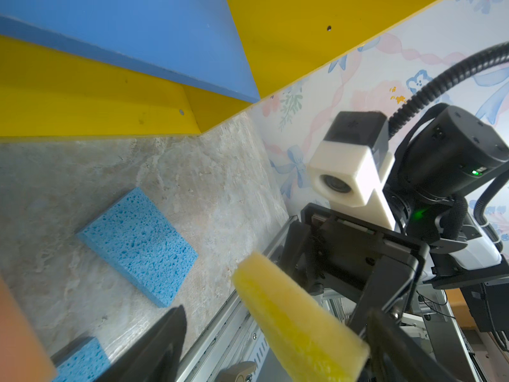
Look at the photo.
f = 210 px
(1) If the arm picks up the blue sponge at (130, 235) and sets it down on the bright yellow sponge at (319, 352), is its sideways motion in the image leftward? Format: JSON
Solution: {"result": "no"}
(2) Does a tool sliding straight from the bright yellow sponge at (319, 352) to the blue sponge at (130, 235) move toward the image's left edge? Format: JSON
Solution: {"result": "yes"}
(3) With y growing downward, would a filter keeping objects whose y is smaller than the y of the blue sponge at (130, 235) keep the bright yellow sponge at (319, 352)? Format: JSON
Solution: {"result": "no"}
